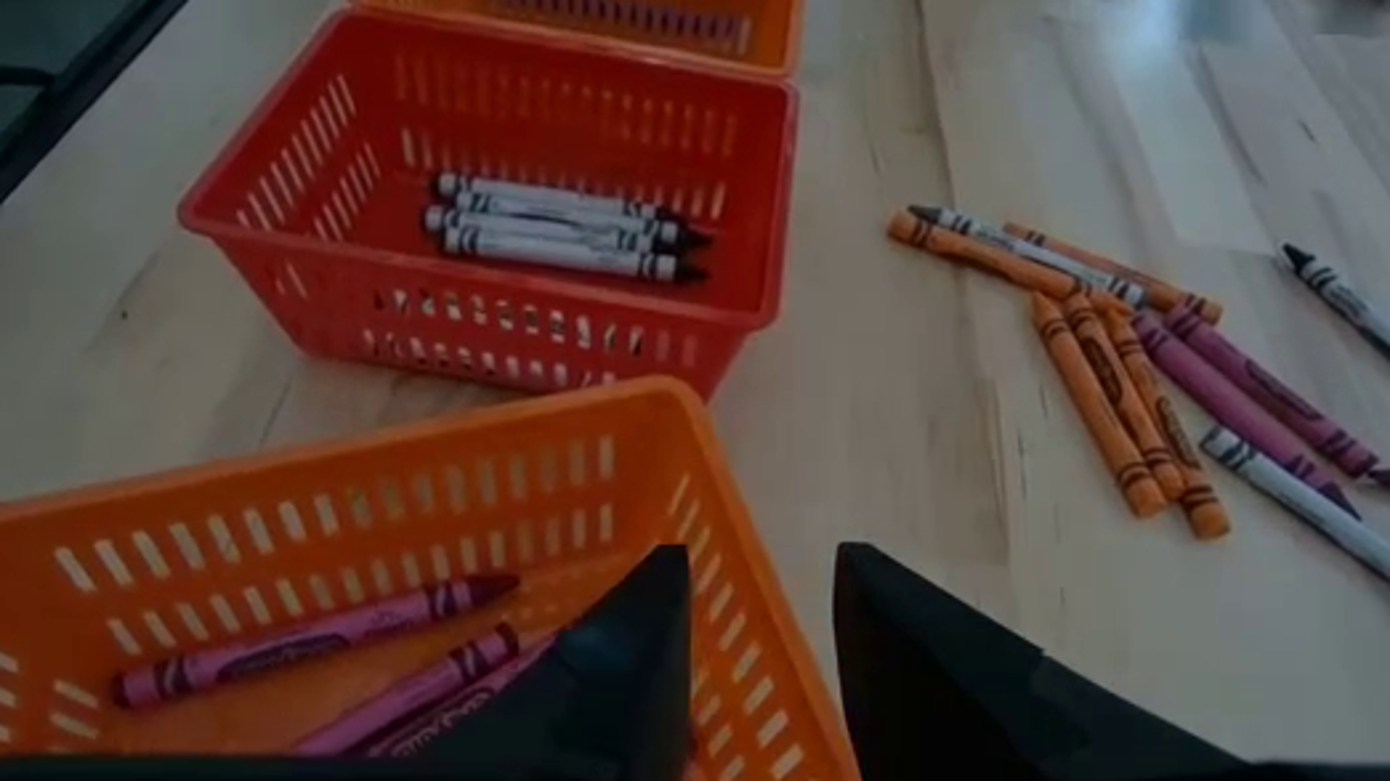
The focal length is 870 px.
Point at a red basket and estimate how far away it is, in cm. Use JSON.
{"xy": [415, 96], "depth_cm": 29.7}
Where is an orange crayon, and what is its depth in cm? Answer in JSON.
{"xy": [1136, 482], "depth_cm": 26.1}
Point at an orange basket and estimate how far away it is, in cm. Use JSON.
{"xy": [78, 583], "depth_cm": 17.6}
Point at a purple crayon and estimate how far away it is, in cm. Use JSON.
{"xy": [1178, 359], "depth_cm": 29.6}
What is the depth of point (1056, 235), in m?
0.341
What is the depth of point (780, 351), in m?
0.286
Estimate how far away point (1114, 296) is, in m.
0.313
